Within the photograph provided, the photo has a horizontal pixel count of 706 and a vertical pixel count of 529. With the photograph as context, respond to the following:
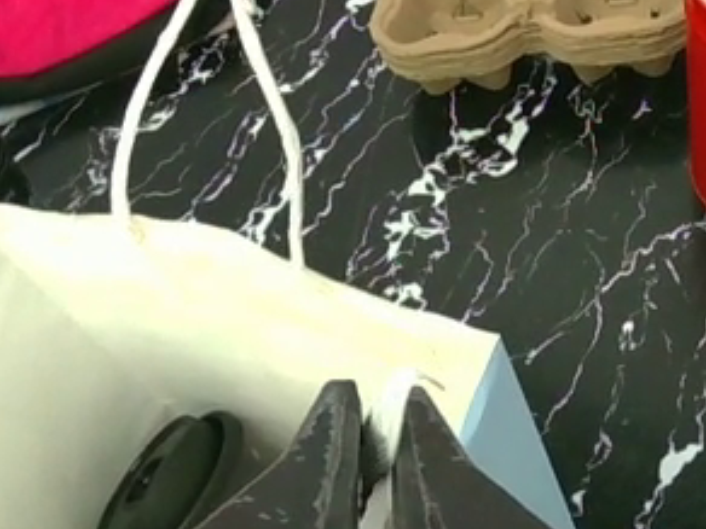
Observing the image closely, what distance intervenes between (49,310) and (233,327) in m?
0.09

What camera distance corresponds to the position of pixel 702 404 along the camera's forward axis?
1.614 ft

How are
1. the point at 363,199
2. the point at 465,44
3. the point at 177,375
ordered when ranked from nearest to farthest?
the point at 177,375
the point at 465,44
the point at 363,199

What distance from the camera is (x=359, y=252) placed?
0.62 meters

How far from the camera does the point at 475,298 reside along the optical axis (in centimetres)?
57.3

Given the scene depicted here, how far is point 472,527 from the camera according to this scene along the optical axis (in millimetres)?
90

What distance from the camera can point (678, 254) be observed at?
54.6cm

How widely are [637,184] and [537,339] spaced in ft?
0.40

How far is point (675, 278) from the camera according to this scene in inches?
21.17

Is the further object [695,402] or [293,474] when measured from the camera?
[695,402]

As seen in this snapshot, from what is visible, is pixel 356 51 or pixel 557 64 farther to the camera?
pixel 356 51

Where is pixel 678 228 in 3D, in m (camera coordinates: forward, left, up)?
(0.556, -0.193, 0.021)

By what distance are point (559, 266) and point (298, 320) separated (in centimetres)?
29.5

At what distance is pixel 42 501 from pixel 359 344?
184mm

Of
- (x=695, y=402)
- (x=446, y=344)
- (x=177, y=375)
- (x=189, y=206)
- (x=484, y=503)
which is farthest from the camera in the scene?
(x=189, y=206)

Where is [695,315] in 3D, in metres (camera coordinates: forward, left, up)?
(0.521, -0.191, -0.028)

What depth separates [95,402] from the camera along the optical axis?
40.9cm

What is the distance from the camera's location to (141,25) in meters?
0.77

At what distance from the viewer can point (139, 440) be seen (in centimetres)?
44.2

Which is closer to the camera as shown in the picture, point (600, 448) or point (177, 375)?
point (177, 375)

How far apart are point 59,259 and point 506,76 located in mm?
393

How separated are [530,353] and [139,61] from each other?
42.5 cm

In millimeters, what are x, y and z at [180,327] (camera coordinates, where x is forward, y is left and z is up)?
(356, 64, -24)
